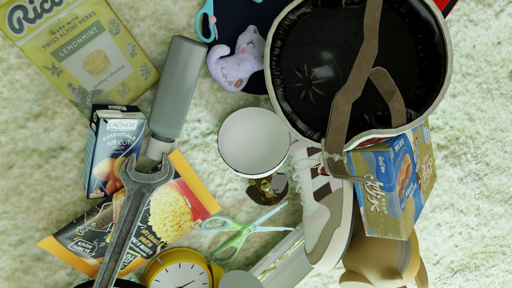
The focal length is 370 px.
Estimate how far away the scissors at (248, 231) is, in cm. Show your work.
Edge pixels: (204, 231), (287, 201)
Real span across the view ≈ 15.9 cm
Span in pixels = √((287 − 204)² + (231 − 201)²) = 88 px
Distance = focal length × real span / span in pixels = 370 × 15.9 / 88 = 66.9 cm
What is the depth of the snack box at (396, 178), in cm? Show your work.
Edge pixels: (384, 140), (407, 239)
Real span across the view ≈ 17.2 cm
Span in pixels = √((407 − 384)² + (239 − 140)²) = 102 px
Distance = focal length × real span / span in pixels = 370 × 17.2 / 102 = 62.4 cm
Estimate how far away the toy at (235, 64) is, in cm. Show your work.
Edge pixels: (210, 73), (264, 40)
Real span across the view ≈ 9.4 cm
Span in pixels = √((264 − 210)² + (73 − 40)²) = 63 px
Distance = focal length × real span / span in pixels = 370 × 9.4 / 63 = 55.2 cm
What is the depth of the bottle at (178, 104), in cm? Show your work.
Edge pixels: (190, 38), (155, 160)
Real span across the view ≈ 17.7 cm
Span in pixels = √((190 − 155)² + (160 − 38)²) = 127 px
Distance = focal length × real span / span in pixels = 370 × 17.7 / 127 = 51.6 cm
